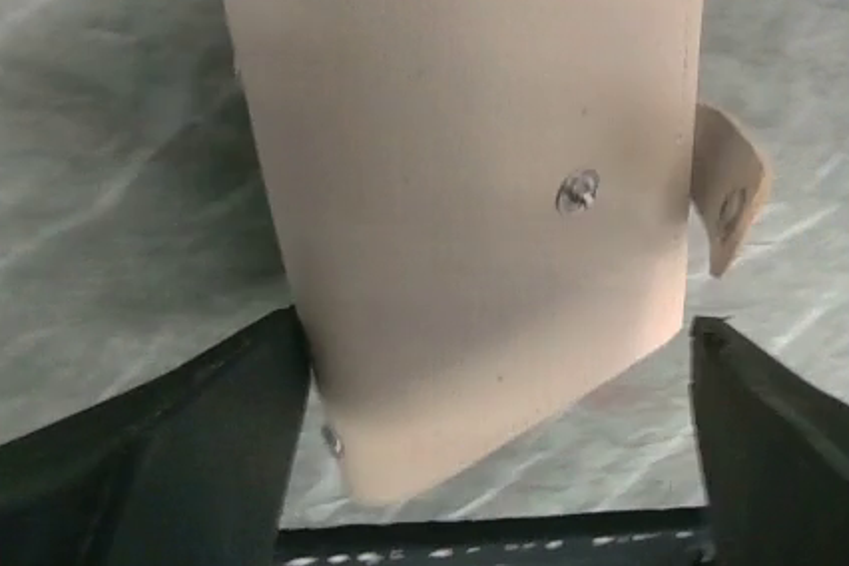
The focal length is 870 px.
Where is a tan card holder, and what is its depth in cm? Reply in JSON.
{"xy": [491, 144], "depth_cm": 12.7}
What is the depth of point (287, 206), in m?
0.127
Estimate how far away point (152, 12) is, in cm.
12.8
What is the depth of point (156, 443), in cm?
9.0
